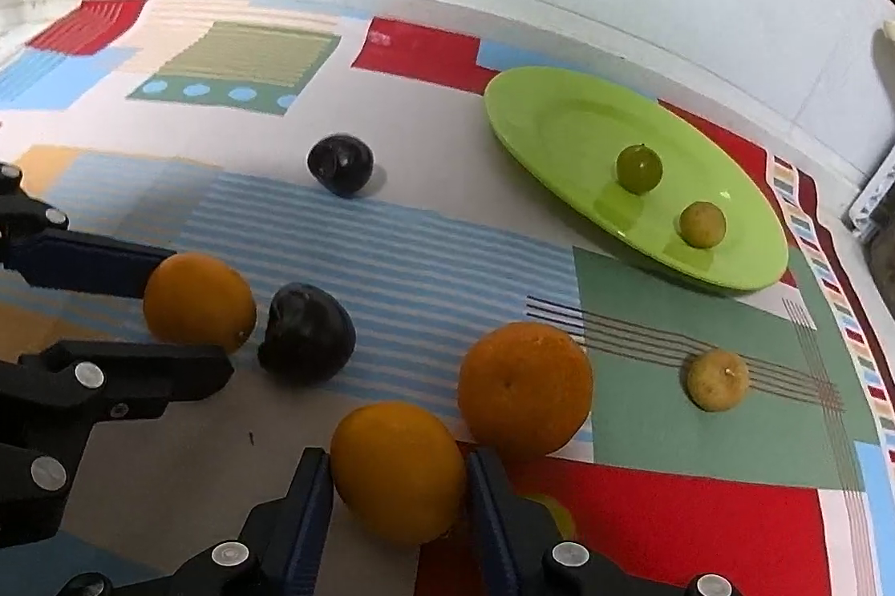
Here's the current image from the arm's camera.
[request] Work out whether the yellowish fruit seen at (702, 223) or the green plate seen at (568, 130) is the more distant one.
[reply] the green plate
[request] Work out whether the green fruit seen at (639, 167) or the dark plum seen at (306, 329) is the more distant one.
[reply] the green fruit
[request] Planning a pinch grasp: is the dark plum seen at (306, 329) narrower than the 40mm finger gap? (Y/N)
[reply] Y
